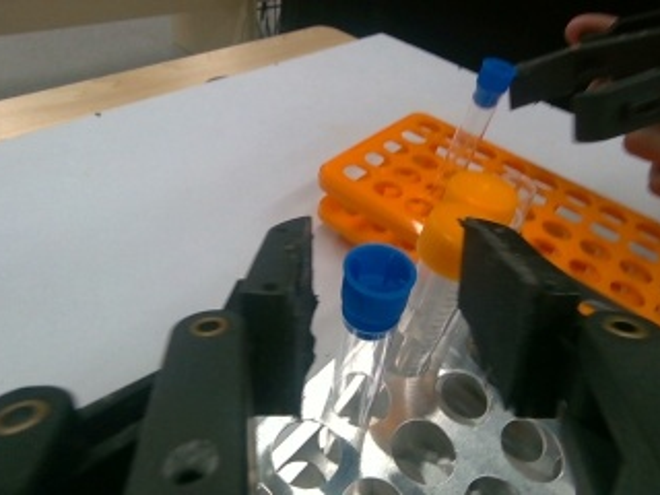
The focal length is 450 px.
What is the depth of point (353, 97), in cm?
45.5
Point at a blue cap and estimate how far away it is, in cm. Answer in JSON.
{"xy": [496, 77], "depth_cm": 21.1}
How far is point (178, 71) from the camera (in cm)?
49.2
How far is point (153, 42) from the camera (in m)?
2.119
